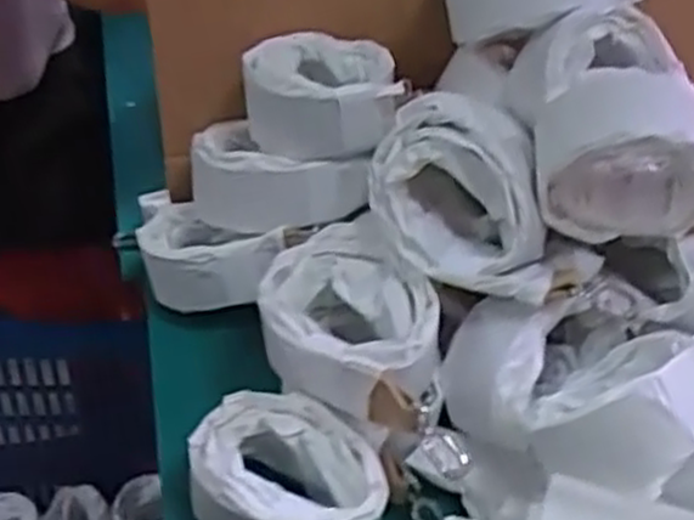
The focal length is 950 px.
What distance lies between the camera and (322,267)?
0.542 metres

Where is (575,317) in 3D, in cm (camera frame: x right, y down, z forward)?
(13.4, 3.4, 55.4)

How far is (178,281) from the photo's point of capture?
23.60 inches

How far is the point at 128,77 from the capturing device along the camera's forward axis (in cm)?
84.4

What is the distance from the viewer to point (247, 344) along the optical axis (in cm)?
62.5

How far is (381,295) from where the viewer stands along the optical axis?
537 millimetres

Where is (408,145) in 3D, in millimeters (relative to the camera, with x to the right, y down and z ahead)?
(34, -63, 518)

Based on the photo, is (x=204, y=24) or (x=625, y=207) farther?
(x=204, y=24)

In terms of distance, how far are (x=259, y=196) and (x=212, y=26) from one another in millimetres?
115

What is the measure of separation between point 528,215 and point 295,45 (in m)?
0.205

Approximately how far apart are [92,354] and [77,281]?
0.344 feet

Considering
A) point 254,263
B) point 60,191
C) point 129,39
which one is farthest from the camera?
point 60,191

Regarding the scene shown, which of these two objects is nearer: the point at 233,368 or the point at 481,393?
the point at 481,393

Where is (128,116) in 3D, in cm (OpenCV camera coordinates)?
(-20.1, -13.2, 86.9)

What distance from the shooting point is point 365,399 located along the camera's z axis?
500 mm

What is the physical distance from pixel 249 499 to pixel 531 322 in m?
0.177

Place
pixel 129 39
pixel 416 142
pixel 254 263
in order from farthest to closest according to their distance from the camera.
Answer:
pixel 129 39, pixel 254 263, pixel 416 142

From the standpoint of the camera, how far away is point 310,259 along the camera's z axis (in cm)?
54.4

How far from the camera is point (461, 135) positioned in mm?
514

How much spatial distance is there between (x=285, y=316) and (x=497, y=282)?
4.57 inches

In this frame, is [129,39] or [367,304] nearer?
[367,304]

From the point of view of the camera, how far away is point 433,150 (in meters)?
0.516

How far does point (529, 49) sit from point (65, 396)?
754 mm
